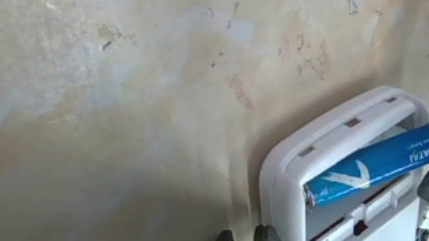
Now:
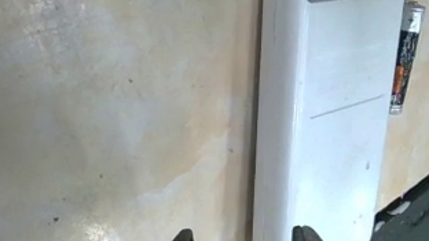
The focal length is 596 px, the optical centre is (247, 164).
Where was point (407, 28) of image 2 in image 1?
[421, 225]
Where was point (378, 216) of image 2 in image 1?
out of view
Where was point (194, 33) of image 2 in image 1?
out of view
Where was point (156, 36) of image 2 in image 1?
out of view
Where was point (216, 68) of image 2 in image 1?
out of view
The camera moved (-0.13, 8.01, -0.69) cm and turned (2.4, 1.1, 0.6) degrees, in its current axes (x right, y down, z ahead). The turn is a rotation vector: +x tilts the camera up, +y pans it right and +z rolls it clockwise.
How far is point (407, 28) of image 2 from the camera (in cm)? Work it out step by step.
Same point in image 1: (421, 225)
Lens distortion: small
Corrected for the turn = (421, 225) rotated by (-2.4, -1.1, -0.6) degrees = (410, 248)
Disparity in y = 248 − 28 = 220 px
Pixels from centre = 248 − 164 = 84 px
Depth = (focal length × move down − pixels from centre × move ahead) / disparity = (596 × 8.01 − 84 × (-0.69)) / 220 = (4773.96 − (-57.96)) / 220 = 4831.92 / 220 = 22.0 cm
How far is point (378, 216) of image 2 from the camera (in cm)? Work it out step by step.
Same point in image 1: out of view, so can't triangulate
Depth by eye ≈ 27.4 cm
